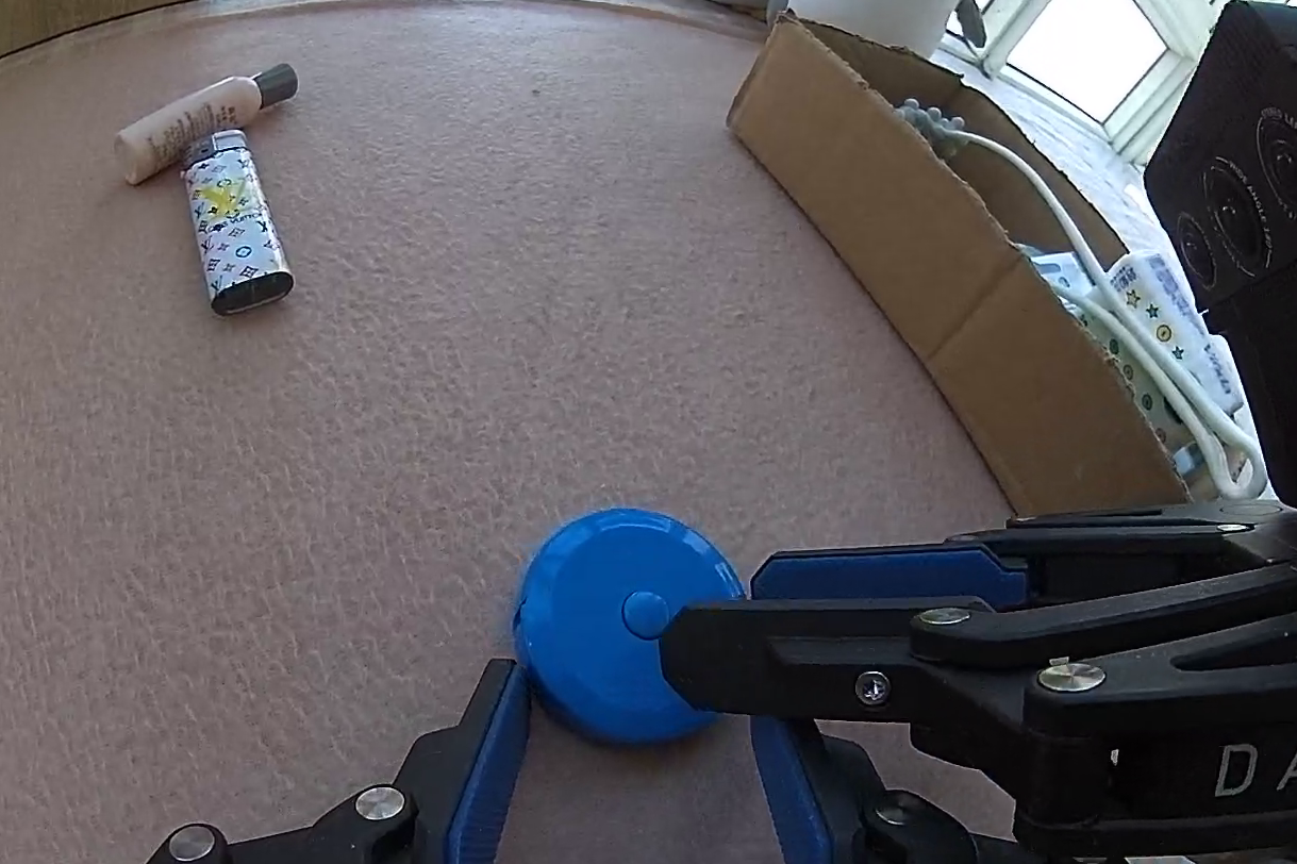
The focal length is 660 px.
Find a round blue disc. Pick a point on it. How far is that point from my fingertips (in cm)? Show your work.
Where the fingertips would meet: pixel (638, 677), depth ≈ 13.1 cm
Round blue disc: pixel (597, 599), depth ≈ 12.7 cm
Forward = object depth - fingertip depth = 12.7 - 13.1 = -0.4 cm
Right of the fingertips ≈ -0.8 cm
Down from the fingertips ≈ -1.7 cm
Total distance = √(forward² + right² + down²) = √((-0.4)² + (-0.8)² + (-1.7)²) = 1.9 cm
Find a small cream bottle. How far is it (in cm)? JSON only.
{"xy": [160, 138], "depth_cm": 14.2}
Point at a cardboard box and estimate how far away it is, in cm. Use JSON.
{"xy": [923, 230], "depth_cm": 20.2}
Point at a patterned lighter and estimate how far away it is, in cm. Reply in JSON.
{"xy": [243, 259], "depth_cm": 13.8}
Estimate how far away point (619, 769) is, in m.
0.126
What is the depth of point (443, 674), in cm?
12.3
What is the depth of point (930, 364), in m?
0.221
